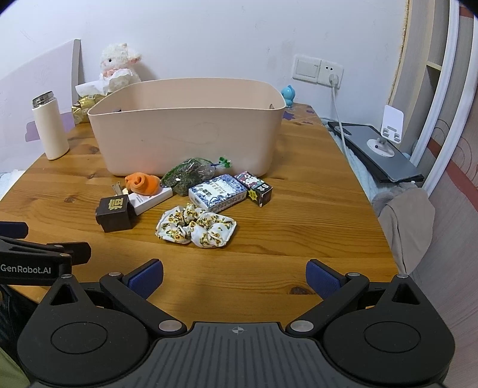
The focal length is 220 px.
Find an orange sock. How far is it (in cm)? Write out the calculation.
Pixel: (142, 184)
Endpoints: (139, 194), (144, 173)
Apparent size = √((144 - 139)² + (194 - 173)²) = 22 px
Real size ≈ 2.8 cm
Distance from the camera = focal length · real size / apparent size = 220 · 2.8 / 22 = 28.0 cm
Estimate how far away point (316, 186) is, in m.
0.35
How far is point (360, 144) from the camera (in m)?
0.59
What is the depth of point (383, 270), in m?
0.24
